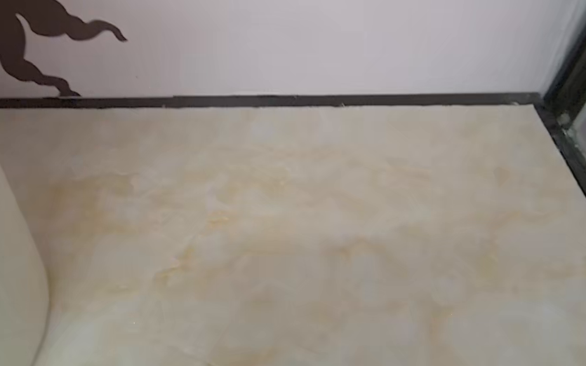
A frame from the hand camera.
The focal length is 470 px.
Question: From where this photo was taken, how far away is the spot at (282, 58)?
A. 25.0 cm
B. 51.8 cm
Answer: B

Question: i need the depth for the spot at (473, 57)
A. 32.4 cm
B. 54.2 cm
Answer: B

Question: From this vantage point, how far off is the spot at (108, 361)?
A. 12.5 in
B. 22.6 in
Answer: A

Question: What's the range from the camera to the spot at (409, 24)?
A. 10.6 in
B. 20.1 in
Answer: B

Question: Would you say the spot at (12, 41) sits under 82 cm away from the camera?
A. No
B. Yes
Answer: B

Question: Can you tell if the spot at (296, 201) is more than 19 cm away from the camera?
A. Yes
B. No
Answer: A

